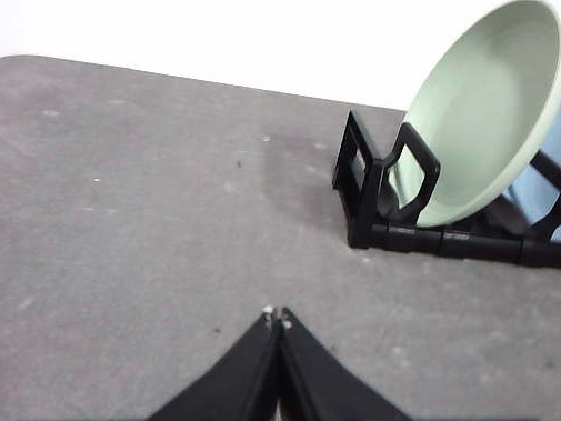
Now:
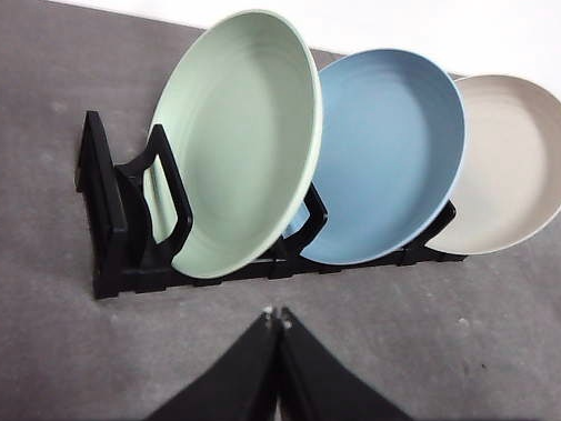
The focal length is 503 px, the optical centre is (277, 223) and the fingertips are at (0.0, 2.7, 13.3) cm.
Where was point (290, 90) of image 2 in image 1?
[536, 55]
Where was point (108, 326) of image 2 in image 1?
[360, 264]
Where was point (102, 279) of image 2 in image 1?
[354, 231]
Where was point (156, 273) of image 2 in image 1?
[401, 234]
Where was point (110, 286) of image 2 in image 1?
[361, 237]
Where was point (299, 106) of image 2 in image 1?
[545, 61]
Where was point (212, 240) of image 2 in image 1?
[453, 205]
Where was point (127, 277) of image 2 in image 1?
[376, 233]
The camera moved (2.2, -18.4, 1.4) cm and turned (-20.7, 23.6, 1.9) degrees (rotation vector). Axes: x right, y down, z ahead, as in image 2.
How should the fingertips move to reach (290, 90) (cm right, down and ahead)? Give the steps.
In image 1: (536, 55)
Lens distortion: small
With the camera's turn undone = (536, 55) rotated by (20.7, -23.6, -1.9) degrees = (325, -155)
Shift in y = -155 - 90 = -245 px
Pixels from centre = -155 - 223 = -378 px
Depth = (focal length * move down - pixels from centre * move ahead) / shift = (503 * (-18.4) - (-378) * 1.4) / (-245) = (-9255.2 - (-529.2)) / (-245) = -8726 / (-245) = 35.6 cm
Right of the camera = (x - centre x) * depth / focal length = (290 - 277) * 35.6 / 503 = 0.9 cm
Down from the camera = (y - centre y) * depth / focal length = (90 - 223) * 35.6 / 503 = -9.4 cm
Offset = (right, down, depth) - fingertips = (0.9, -9.4, 35.6) - (0.0, 2.7, 13.3) = (0.9, -12.1, 22.3) cm
If I closed now, would that point be between the fingertips? no
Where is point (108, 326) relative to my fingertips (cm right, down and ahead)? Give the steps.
In image 1: (360, 264)
Lens distortion: small
With the camera's turn undone = (360, 264) rotated by (20.7, -23.6, -1.9) degrees = (144, 75)
Shift in y = 75 - 326 = -251 px
Pixels from centre = 75 - 223 = -148 px
Depth = (focal length * move down - pixels from centre * move ahead) / shift = (503 * (-18.4) - (-148) * 1.4) / (-251) = (-9255.2 - (-207.2)) / (-251) = -9048 / (-251) = 36.0 cm
Right of the camera = (x - centre x) * depth / focal length = (108 - 277) * 36.0 / 503 = -12.1 cm
Down from the camera = (y - centre y) * depth / focal length = (326 - 223) * 36.0 / 503 = 7.4 cm
Offset = (right, down, depth) - fingertips = (-12.1, 7.4, 36.0) - (0.0, 2.7, 13.3) = (-12.1, 4.7, 22.7) cm
If I closed now, would that point be between the fingertips? no
